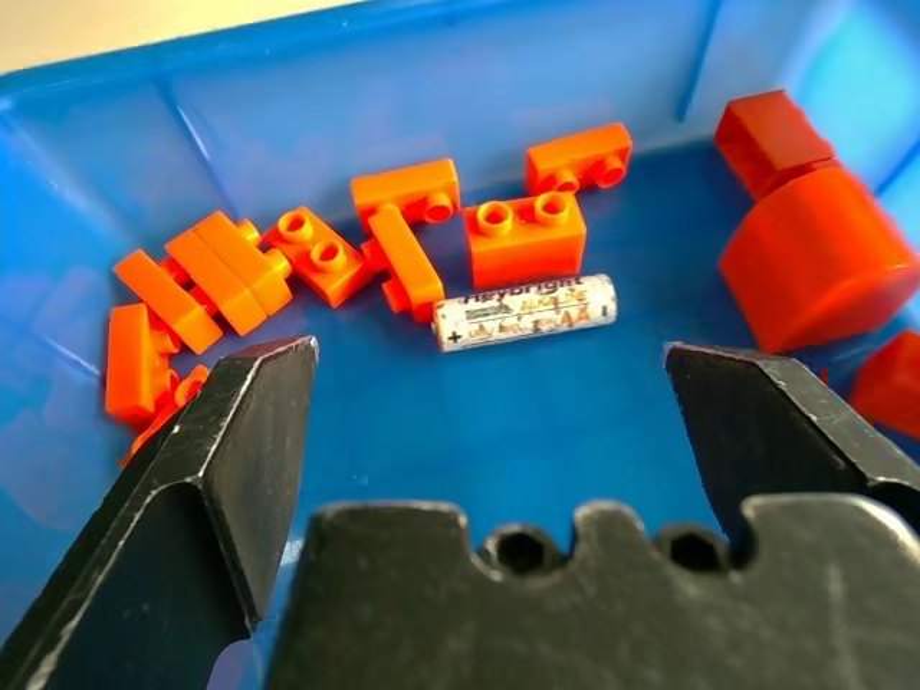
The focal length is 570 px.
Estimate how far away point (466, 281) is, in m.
0.173
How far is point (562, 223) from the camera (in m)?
0.157
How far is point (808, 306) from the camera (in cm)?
13.2
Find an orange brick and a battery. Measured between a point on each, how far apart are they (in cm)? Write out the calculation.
Orange brick: pixel (532, 237), depth ≈ 15.6 cm
Battery: pixel (561, 305), depth ≈ 15.3 cm
Gap across the image ≈ 2.0 cm
Depth gap = 15.6 − 15.3 = 0.3 cm
Total distance = √(gap across the image² + depth gap²) = √(2.0² + 0.3²) = 2.0 cm
